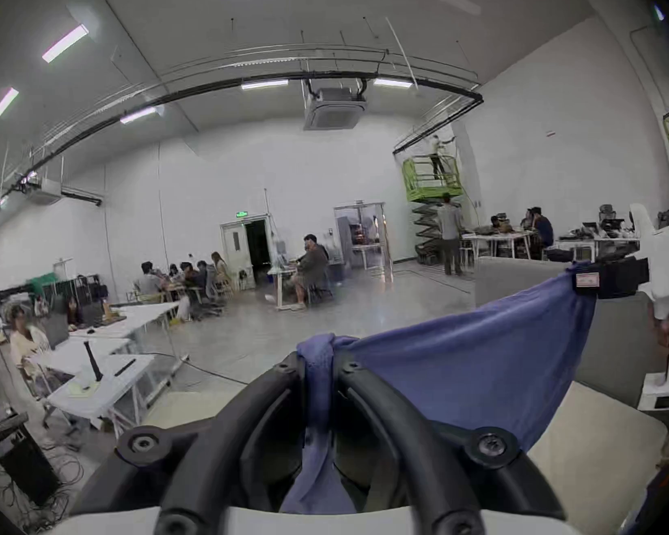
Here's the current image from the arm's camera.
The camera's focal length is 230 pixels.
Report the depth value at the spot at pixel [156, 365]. 209.3 cm
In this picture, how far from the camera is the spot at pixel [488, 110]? 511.2 cm
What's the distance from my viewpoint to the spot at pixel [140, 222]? 555.3 cm
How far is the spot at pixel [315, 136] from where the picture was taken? 657.5 cm
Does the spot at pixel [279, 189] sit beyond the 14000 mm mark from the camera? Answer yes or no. No
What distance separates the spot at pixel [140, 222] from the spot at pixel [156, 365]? 595.8 cm
